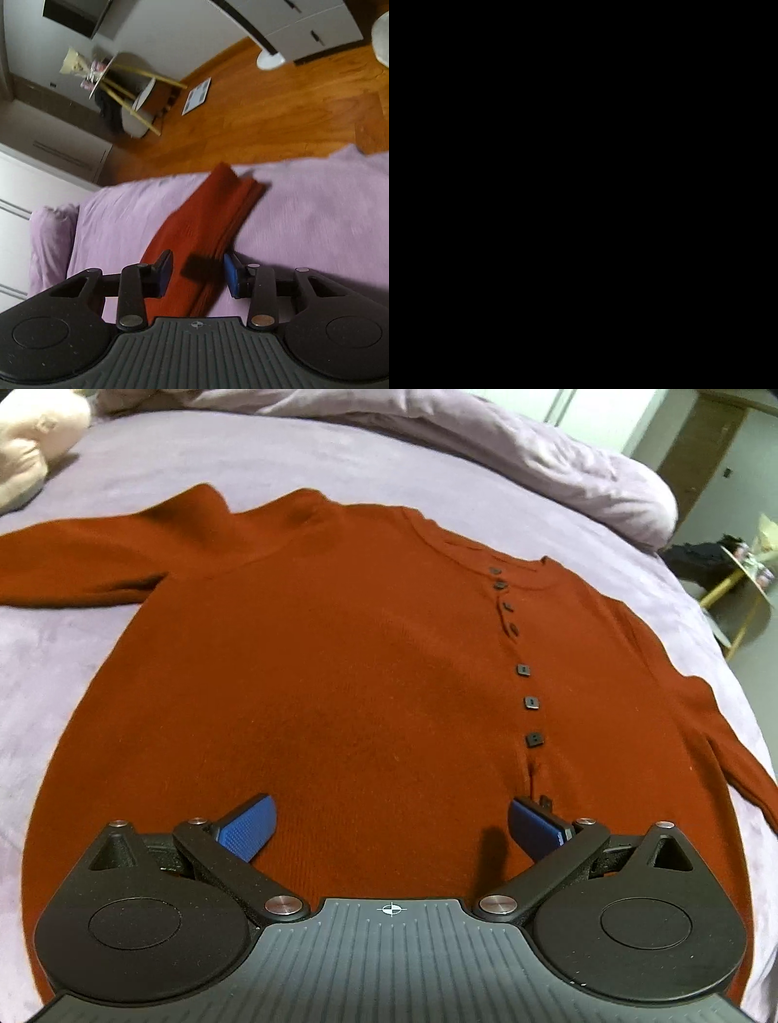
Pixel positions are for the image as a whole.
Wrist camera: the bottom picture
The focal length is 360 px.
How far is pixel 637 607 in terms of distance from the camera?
422 mm

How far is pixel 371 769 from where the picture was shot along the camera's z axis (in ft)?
0.528

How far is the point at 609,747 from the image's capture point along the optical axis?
0.721ft

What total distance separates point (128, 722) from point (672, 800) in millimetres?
348

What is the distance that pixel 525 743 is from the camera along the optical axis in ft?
0.646

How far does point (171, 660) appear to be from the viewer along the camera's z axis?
164mm

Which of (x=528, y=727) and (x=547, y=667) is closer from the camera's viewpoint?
(x=528, y=727)

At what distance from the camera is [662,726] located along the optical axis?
0.849 feet

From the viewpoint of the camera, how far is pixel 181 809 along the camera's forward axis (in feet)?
0.413

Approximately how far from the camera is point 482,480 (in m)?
0.560

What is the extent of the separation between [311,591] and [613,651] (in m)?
0.281

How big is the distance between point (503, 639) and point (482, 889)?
175 mm

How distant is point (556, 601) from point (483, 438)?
1.806ft

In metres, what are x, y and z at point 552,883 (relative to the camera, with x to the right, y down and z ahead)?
(0.035, 0.037, 0.067)

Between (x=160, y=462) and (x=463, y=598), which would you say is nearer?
(x=463, y=598)

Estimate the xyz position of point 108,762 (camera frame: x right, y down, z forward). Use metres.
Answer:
(-0.125, 0.023, 0.125)

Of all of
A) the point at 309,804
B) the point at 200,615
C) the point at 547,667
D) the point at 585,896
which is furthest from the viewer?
the point at 547,667

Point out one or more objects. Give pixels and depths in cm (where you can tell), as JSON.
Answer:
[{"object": "bunched lilac duvet", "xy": [535, 462], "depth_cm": 61.4}, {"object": "lilac bed cover", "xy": [73, 653]}, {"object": "rust-red buttoned cardigan", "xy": [340, 663], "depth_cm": 19.3}, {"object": "pink soft toy", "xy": [30, 443]}]
